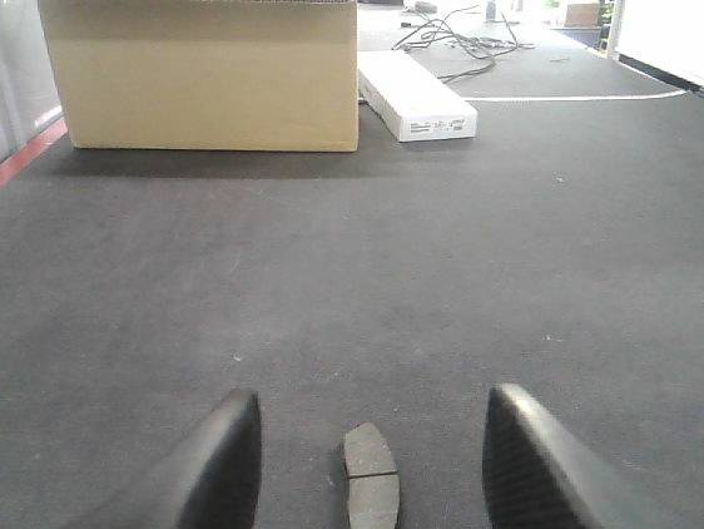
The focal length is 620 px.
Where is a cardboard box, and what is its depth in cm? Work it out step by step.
Pixel: (155, 74)
Edges: (55, 75), (356, 75)
Span in the image = 356 - 55 = 301 px
Physical span: about 44.7 cm
Depth = focal length * physical span / span in the image = 620 * 44.7 / 301 = 92.1 cm
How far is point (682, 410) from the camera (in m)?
0.481
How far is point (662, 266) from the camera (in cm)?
68.8
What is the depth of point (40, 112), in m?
1.116
